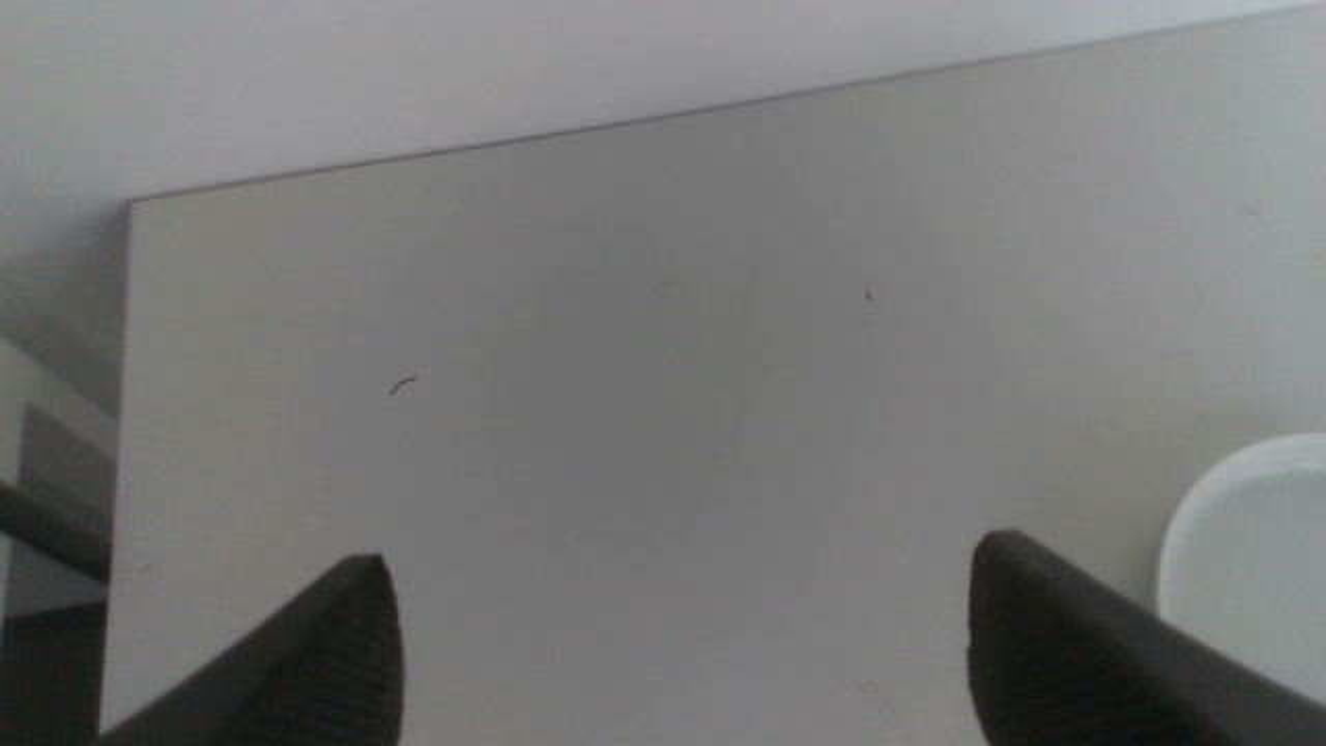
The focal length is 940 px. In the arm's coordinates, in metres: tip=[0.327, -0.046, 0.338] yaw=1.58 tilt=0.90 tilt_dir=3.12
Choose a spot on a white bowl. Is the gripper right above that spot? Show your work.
White bowl: at (1240, 579)
Spot straight below the gripper: below the image
Offset right in the image ≈ 0.263 m
Offset up in the image ≈ 0.096 m
Image right, in the arm's axes = (cos(yaw), sin(yaw)) = (cos(1.58), sin(1.58)) = (-0.009, 1.000)
Image up, in the arm's axes = (-sin(yaw), cos(yaw)) = (-1.000, -0.009)
Move = offset right × image right + offset up × image up = 0.263 × (-0.009, 1.000) + 0.096 × (-1.000, -0.009) = (-0.098, 0.262) m
New position = tip + move = (0.327, -0.046) + (-0.098, 0.262) = (0.229, 0.216) m
Distance to move = √((-0.098)² + 0.262²) = 0.280 m
Lined up (within 0.02 m)? 0.280 ≥ 0.02, so no
